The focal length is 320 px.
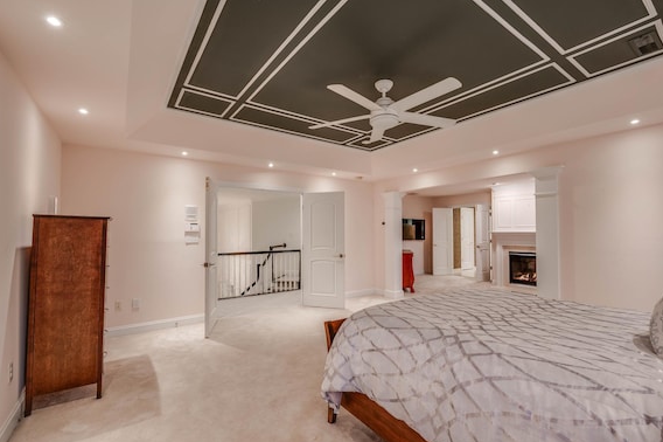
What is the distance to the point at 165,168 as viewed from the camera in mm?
4456

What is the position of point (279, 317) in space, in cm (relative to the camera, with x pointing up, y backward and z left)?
(-152, -493, 82)

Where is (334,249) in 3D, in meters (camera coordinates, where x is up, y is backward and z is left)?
(-0.52, -5.67, -0.05)

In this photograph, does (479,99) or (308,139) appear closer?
(479,99)

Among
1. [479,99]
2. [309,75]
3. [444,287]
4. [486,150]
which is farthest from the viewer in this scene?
[444,287]

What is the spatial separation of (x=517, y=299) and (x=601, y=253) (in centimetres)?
209

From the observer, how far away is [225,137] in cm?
428

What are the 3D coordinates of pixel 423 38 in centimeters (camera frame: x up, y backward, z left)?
(136, -239, -69)

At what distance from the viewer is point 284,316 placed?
5.00 m

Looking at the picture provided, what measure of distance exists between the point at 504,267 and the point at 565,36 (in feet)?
17.3

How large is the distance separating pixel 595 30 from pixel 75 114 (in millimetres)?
4438

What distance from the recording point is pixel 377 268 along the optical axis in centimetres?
661

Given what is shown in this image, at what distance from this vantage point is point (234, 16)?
7.05 feet

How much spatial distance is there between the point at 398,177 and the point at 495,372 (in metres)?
5.18

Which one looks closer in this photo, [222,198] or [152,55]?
[152,55]

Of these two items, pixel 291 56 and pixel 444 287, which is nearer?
pixel 291 56

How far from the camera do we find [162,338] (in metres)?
3.94

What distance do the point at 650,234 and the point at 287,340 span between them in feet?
13.9

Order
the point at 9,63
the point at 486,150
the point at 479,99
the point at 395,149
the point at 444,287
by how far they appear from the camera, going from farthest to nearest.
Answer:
the point at 444,287 > the point at 395,149 > the point at 486,150 > the point at 479,99 > the point at 9,63

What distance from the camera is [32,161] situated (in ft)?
8.64

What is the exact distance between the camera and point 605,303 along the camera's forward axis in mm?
3666

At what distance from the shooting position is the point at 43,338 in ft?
7.83

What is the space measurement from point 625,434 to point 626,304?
3471 mm
